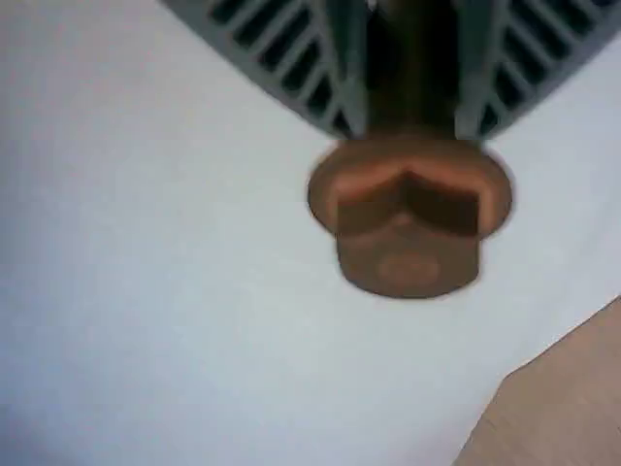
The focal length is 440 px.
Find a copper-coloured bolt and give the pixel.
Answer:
(408, 218)

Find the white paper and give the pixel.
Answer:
[146,291]

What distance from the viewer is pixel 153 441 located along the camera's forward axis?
27.1 centimetres

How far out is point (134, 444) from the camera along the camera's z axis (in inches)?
10.61

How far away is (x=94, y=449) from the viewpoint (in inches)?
10.52
